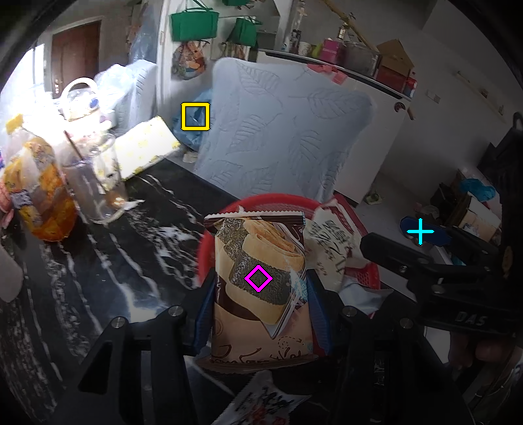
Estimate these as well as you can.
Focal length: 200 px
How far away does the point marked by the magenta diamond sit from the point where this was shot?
That's 4.1in.

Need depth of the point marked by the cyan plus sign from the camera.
Close to 6.1in.

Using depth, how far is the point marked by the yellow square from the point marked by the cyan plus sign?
Roughly 60.0in in a straight line.

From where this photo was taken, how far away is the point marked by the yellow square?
Approximately 50.8in.

